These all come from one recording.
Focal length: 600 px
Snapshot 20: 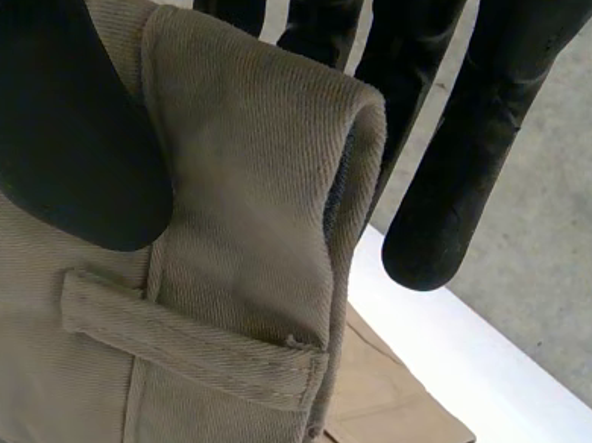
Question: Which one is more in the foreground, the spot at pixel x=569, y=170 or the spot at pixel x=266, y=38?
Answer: The spot at pixel x=569, y=170

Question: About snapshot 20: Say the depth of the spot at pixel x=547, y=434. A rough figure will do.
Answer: Roughly 21 inches

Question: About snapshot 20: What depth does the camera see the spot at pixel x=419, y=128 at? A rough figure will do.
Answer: Roughly 27 inches

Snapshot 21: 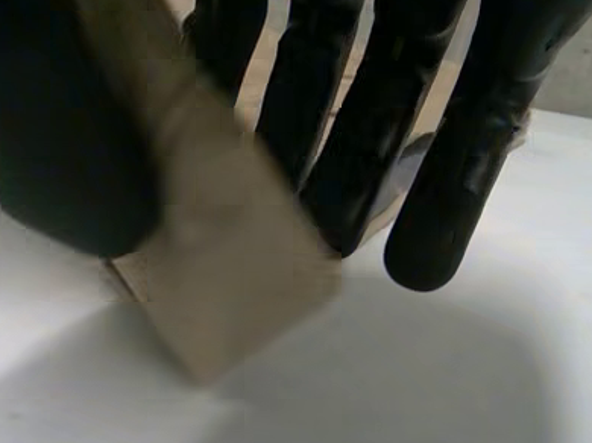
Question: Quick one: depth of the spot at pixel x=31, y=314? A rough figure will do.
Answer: Roughly 8 inches

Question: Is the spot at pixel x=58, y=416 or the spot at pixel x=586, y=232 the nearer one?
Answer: The spot at pixel x=58, y=416

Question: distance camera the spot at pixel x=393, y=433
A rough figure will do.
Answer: Roughly 7 inches

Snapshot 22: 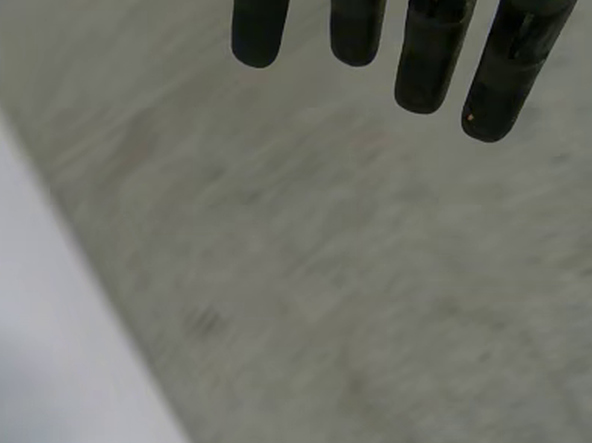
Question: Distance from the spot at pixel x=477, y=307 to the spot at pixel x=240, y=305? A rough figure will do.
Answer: Roughly 8 inches

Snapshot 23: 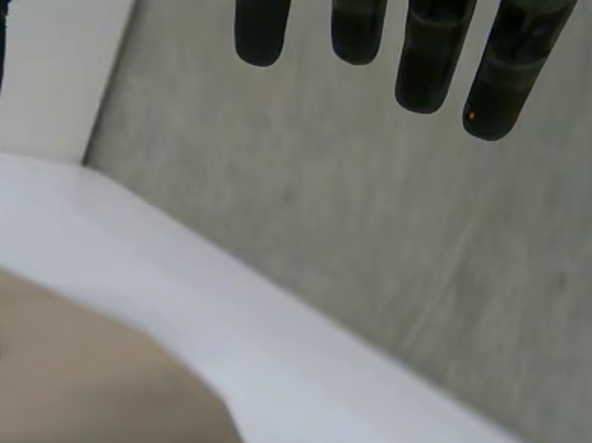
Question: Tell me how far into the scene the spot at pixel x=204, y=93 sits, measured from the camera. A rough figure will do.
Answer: Roughly 32 inches

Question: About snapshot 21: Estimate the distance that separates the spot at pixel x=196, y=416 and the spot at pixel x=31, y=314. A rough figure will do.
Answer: Roughly 3 inches

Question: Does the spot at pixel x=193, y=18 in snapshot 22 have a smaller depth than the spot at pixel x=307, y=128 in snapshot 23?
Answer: Yep

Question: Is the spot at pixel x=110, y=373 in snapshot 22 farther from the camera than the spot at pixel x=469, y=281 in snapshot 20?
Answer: Nope

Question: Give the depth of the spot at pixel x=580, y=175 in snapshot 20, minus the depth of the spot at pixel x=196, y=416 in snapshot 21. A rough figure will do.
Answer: 18 inches

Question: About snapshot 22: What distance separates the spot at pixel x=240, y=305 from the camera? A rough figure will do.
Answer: Roughly 21 inches

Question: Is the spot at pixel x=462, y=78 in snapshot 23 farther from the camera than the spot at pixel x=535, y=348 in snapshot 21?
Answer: Yep

